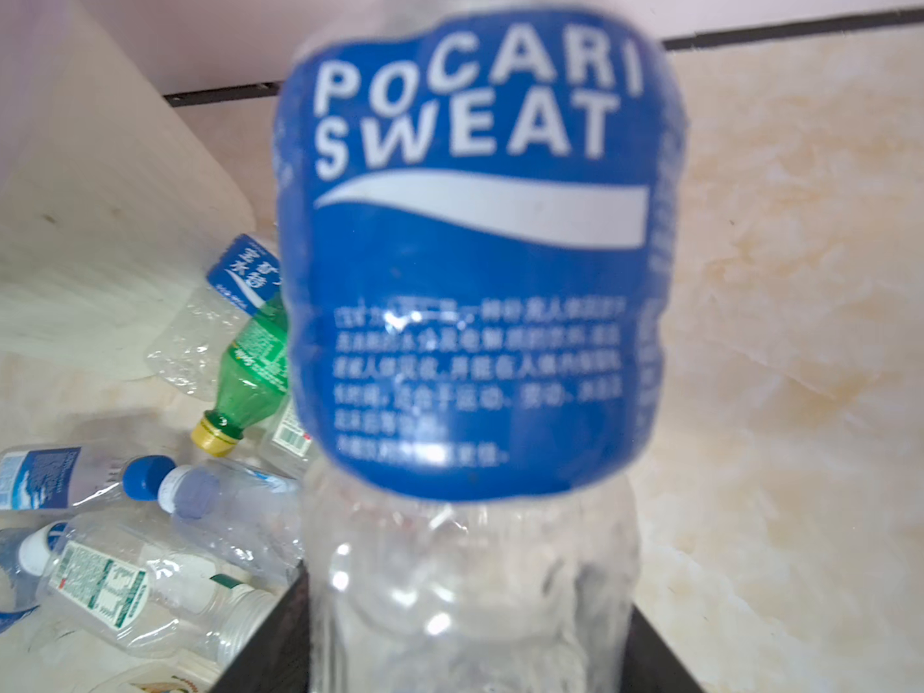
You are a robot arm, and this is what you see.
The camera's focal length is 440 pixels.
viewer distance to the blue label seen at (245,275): 33 centimeters
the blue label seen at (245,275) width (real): 5 centimeters
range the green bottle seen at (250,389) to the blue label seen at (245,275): 8 centimeters
